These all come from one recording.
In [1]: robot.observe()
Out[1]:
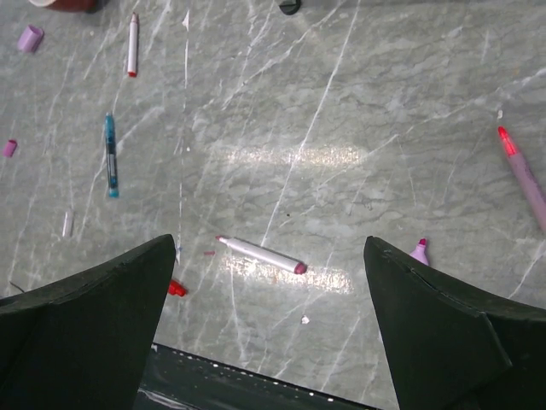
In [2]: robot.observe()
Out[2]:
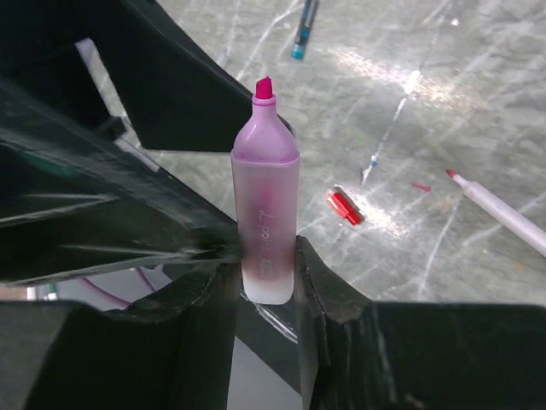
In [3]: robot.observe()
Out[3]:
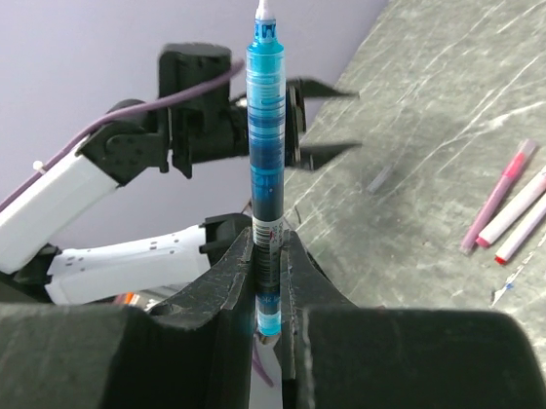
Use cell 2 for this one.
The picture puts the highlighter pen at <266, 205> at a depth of 0.120 m.
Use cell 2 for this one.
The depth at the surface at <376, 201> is 0.301 m.
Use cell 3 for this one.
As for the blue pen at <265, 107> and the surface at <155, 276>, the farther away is the surface at <155, 276>.
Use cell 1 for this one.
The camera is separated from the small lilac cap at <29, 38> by 0.527 m.
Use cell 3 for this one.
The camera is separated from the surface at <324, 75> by 0.748 m.
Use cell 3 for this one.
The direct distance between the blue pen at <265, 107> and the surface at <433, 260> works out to 0.339 m.
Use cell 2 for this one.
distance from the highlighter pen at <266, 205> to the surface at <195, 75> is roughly 0.059 m
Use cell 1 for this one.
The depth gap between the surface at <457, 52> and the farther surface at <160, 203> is 0.143 m.
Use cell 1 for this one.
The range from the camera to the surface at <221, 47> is 0.395 m.
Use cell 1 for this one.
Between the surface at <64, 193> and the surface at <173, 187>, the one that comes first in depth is the surface at <173, 187>.
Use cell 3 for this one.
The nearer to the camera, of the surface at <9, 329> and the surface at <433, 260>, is the surface at <9, 329>.
